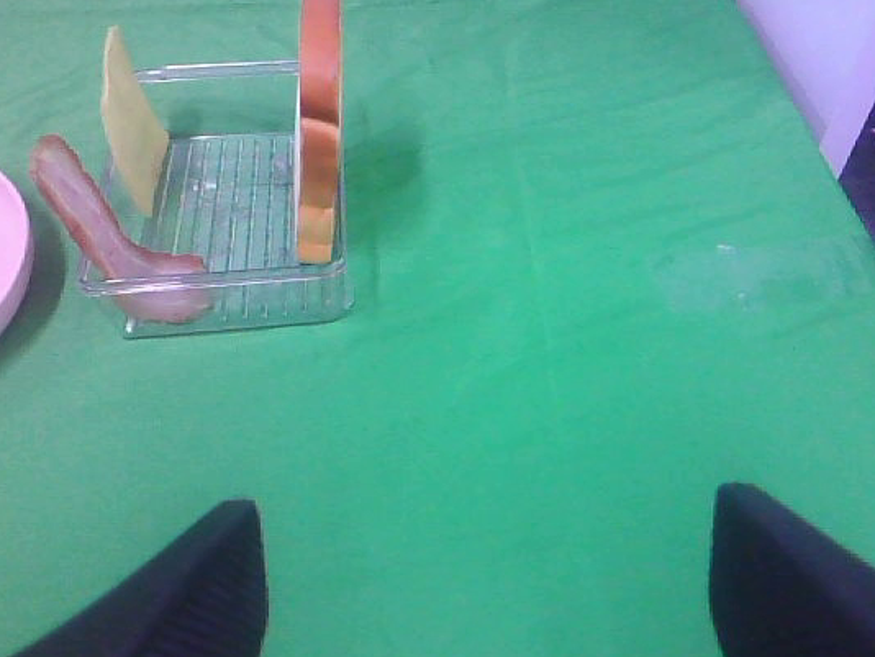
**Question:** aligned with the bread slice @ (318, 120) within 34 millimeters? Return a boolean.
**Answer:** false

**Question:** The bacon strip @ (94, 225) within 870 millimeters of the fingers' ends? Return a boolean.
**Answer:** true

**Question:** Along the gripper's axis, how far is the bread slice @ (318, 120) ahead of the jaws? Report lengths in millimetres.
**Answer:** 316

